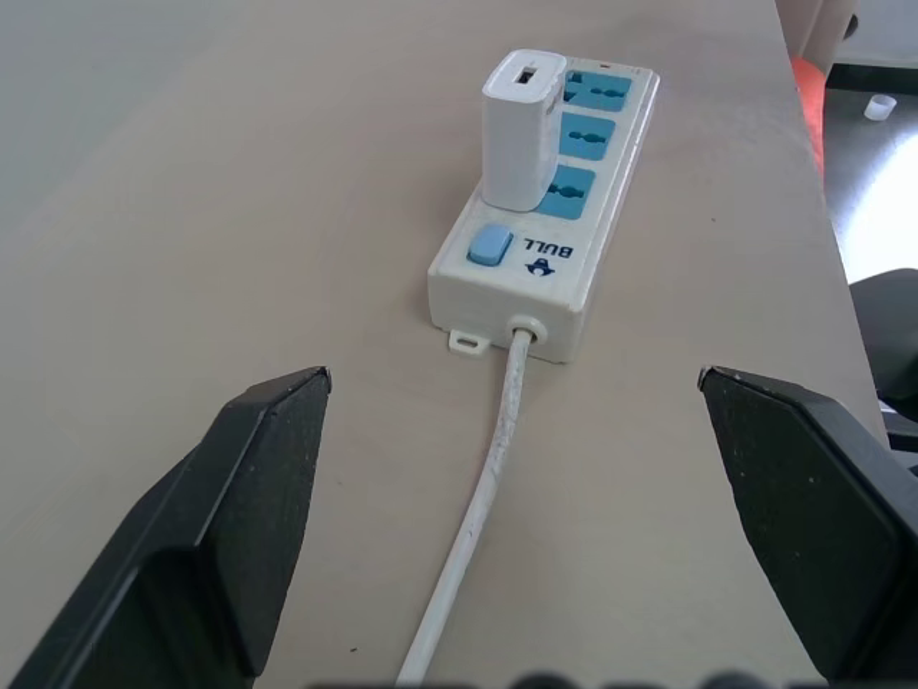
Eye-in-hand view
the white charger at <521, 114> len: 0.056 m
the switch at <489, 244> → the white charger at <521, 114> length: 0.044 m
